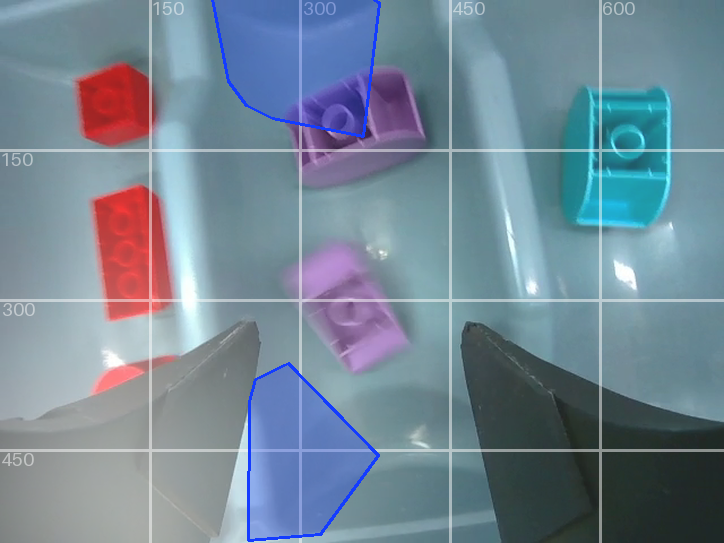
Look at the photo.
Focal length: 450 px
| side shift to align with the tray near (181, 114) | left: 7.0 centimetres |
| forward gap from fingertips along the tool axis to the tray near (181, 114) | 7.7 centimetres |
